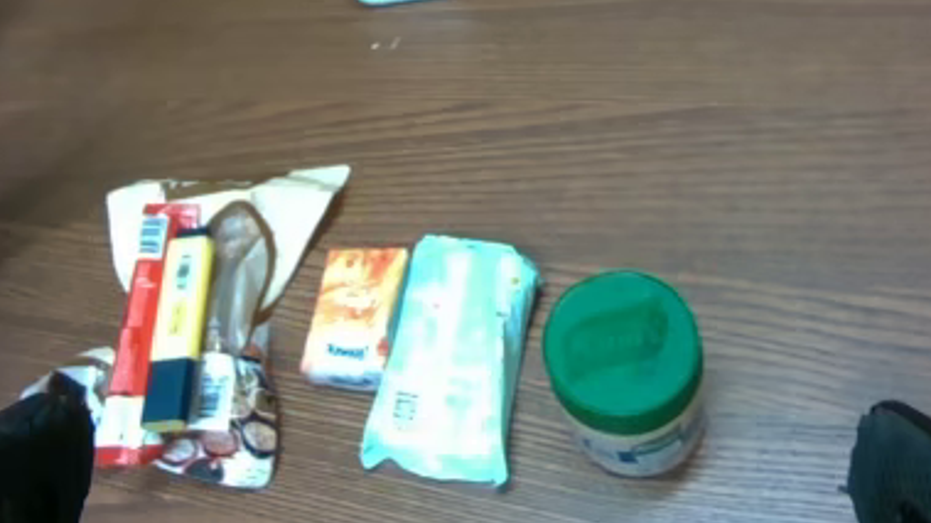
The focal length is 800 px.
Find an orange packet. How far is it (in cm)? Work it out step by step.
Location: (364, 271)
Edge pixels: (339, 386), (367, 248)
Size in pixels = sqrt((367 - 339)^2 + (386 - 248)^2) = 141 px
Real size: about 7.9 cm
Distance = focal length * real size / size in pixels = 800 * 7.9 / 141 = 44.8 cm
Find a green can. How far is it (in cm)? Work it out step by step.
Location: (620, 342)
Edge pixels: (619, 270), (627, 474)
Size in pixels = sqrt((627 - 619)^2 + (474 - 270)^2) = 204 px
Real size: about 9.0 cm
Distance = focal length * real size / size in pixels = 800 * 9.0 / 204 = 35.3 cm
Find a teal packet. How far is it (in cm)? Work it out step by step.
Location: (445, 394)
Edge pixels: (432, 476), (468, 241)
Size in pixels = sqrt((468 - 432)^2 + (476 - 241)^2) = 238 px
Real size: about 12.2 cm
Distance = focal length * real size / size in pixels = 800 * 12.2 / 238 = 41.0 cm
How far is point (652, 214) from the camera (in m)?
0.461
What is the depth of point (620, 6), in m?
0.575
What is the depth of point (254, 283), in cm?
48.0
